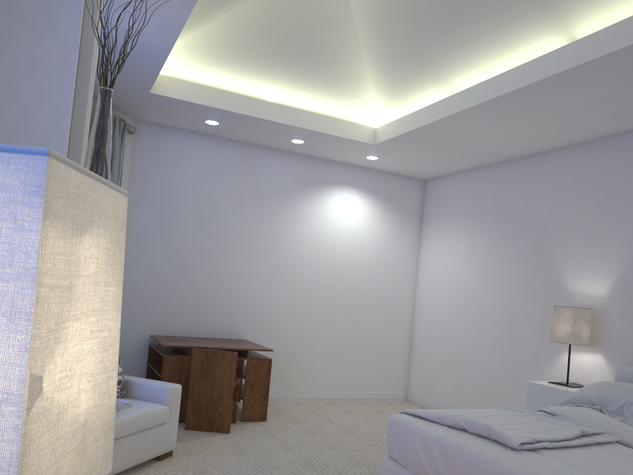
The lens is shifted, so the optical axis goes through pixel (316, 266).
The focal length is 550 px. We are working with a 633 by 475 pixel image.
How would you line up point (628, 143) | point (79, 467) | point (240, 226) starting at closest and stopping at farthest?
1. point (79, 467)
2. point (628, 143)
3. point (240, 226)

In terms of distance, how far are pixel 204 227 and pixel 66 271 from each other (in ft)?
15.6

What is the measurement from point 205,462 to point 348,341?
2647 mm

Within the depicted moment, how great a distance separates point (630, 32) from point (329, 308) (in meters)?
3.66

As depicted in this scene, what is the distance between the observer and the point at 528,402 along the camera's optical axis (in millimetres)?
4072

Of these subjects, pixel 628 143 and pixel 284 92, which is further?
pixel 284 92

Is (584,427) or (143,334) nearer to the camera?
(584,427)

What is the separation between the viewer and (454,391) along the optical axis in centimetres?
543

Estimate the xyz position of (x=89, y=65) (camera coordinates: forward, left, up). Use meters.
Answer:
(1.20, 0.50, 0.44)

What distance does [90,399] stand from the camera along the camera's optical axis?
1.77 feet

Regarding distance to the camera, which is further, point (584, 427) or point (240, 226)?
point (240, 226)

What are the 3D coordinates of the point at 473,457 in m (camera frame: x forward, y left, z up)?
(2.33, -0.67, -0.81)

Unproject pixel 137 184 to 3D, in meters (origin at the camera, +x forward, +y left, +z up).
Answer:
(4.89, 1.60, 0.73)

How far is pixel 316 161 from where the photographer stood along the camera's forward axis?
5.65 m

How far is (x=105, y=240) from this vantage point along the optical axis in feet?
1.82

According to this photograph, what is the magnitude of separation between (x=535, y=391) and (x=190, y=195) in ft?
11.1

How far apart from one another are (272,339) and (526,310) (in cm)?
238

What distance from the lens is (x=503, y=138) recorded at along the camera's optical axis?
4465 mm

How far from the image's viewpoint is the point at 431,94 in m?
4.34

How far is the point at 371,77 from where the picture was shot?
460cm

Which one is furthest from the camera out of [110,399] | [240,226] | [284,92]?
[240,226]

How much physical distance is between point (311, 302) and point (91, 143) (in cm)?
460

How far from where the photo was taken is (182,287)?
5053mm
